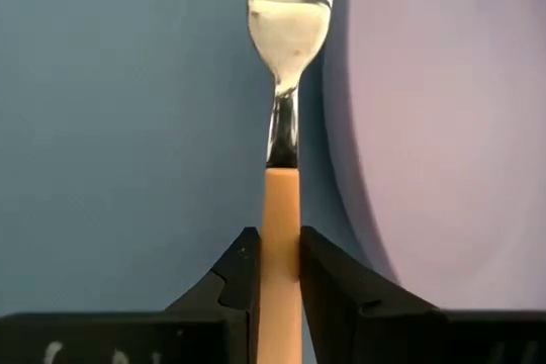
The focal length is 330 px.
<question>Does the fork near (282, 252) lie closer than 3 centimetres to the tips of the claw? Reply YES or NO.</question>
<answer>YES</answer>
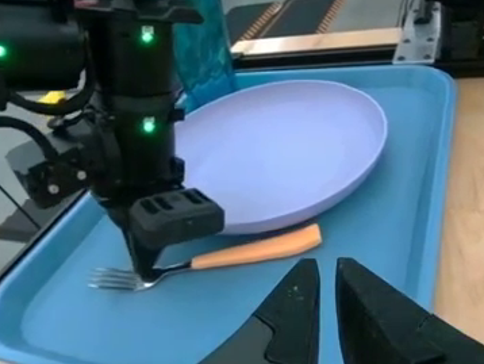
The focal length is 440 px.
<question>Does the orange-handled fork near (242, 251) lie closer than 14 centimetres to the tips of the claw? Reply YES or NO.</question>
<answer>NO</answer>
